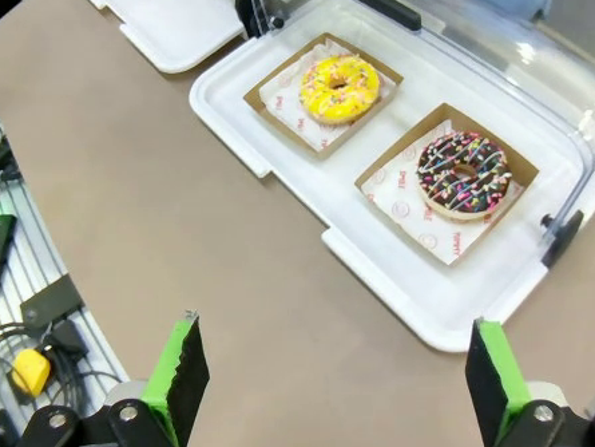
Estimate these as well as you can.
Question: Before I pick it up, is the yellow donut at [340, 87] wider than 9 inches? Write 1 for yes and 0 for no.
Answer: 0

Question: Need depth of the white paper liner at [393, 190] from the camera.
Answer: About 19.6 inches

